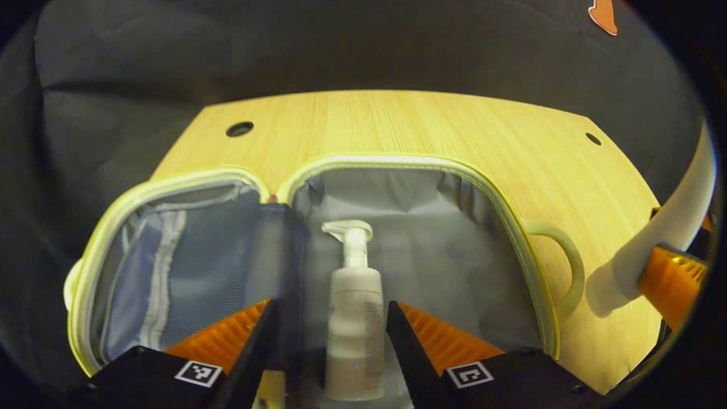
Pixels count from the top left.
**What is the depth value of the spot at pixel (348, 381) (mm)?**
Close to 125 mm.

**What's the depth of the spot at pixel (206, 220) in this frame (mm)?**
I'd estimate 250 mm.

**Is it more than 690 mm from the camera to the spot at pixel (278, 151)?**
Nope.

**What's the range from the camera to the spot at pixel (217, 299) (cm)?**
About 19.1 cm from the camera.

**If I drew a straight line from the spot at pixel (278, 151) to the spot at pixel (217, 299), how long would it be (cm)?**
Just about 28.9 cm.

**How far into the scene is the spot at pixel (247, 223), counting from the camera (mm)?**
239 mm from the camera.

